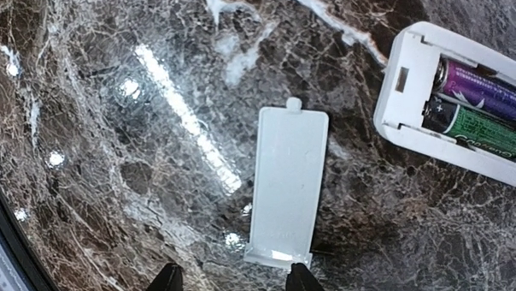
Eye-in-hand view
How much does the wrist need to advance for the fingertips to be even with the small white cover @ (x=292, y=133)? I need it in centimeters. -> Approximately 2.6cm
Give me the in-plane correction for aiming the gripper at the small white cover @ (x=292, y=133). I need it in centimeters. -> Right 1.9cm, up 4.3cm
